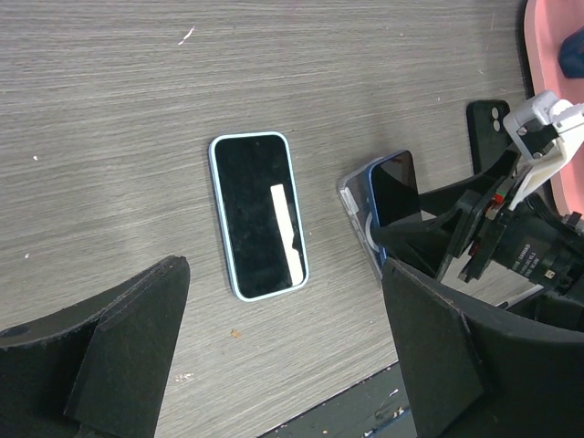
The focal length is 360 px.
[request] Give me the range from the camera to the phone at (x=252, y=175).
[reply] It's about 32.7 cm away.
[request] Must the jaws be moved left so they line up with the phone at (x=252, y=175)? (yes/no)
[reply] yes
